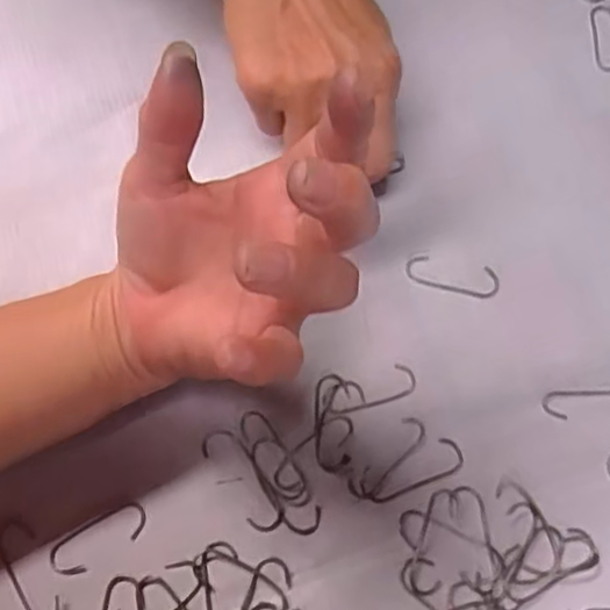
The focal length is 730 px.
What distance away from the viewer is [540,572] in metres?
0.31

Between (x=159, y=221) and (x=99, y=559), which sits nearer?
(x=159, y=221)

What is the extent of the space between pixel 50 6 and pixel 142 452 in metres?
0.25

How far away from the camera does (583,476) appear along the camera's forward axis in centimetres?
32.3

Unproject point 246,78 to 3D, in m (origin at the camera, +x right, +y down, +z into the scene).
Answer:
(-0.025, -0.098, 0.310)

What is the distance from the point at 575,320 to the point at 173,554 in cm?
20.7

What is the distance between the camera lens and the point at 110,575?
0.978 feet

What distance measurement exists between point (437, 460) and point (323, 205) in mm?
173

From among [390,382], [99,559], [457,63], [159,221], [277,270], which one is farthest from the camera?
[457,63]

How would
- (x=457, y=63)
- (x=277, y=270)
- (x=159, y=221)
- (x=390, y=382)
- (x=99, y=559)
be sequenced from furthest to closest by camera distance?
1. (x=457, y=63)
2. (x=390, y=382)
3. (x=99, y=559)
4. (x=159, y=221)
5. (x=277, y=270)

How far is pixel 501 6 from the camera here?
1.323 feet

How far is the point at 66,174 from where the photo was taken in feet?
1.17

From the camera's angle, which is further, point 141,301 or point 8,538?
point 8,538

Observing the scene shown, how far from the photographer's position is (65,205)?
0.35m

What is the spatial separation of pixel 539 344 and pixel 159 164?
0.20m

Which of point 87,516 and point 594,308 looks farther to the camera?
point 594,308

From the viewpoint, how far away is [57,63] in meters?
0.38

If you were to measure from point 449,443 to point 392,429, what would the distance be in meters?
0.03

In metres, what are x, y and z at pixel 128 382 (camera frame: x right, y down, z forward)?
(-0.068, 0.030, 0.281)

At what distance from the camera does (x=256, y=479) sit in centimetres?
31.4

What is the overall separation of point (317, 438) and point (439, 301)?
8.8cm

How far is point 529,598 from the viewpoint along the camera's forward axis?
30.6 centimetres

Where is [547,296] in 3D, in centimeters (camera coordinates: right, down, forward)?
(11.4, -0.4, 35.1)
